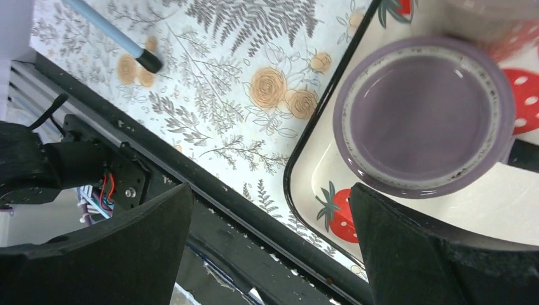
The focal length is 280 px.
Scanning the camera image from right to left, does the purple mug at x=423, y=114 show up earlier than the gripper? Answer: yes
Where would the purple mug at x=423, y=114 land, bottom or top, once the image is given a quarter-turn clockwise? Answer: bottom
